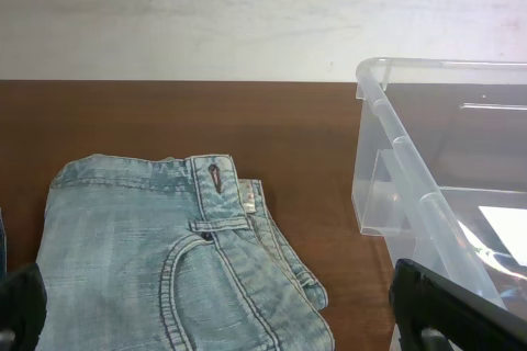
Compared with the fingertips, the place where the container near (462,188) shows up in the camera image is higher.
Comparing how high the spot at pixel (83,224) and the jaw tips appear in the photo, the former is higher.
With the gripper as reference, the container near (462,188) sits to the right.
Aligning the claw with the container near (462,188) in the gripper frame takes 25.1 cm right and 12.0 cm down.
